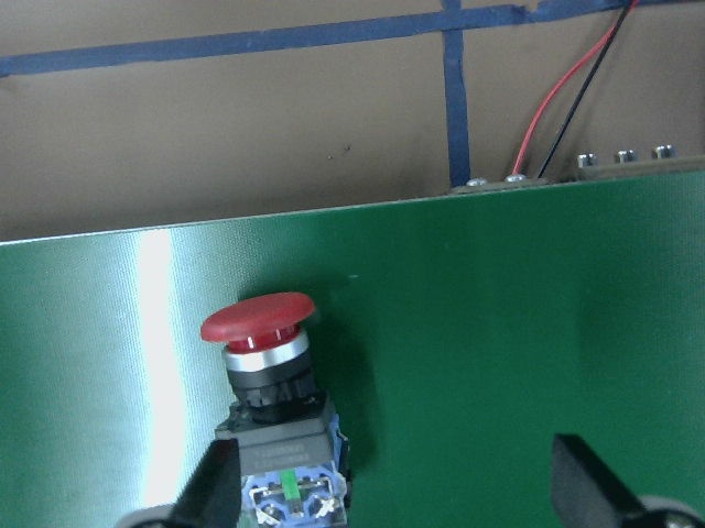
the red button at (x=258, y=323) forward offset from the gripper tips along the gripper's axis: 1.3 centimeters
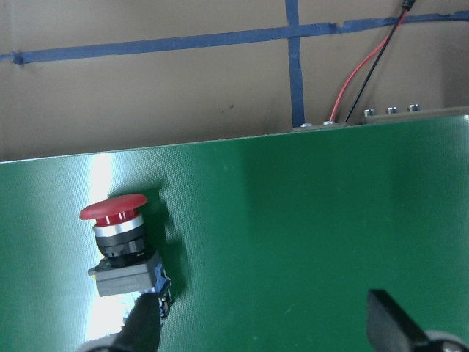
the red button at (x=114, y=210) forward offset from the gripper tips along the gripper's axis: 5.1 centimeters
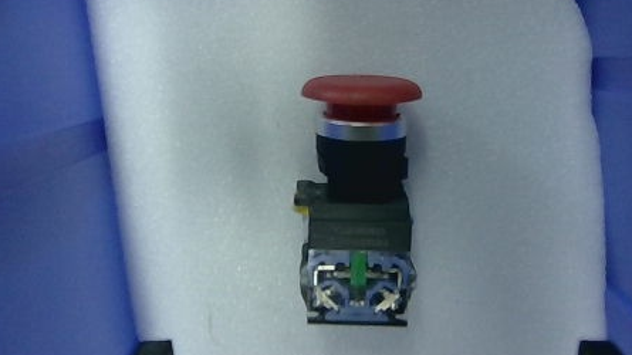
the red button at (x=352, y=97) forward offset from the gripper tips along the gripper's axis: 4.4 centimeters
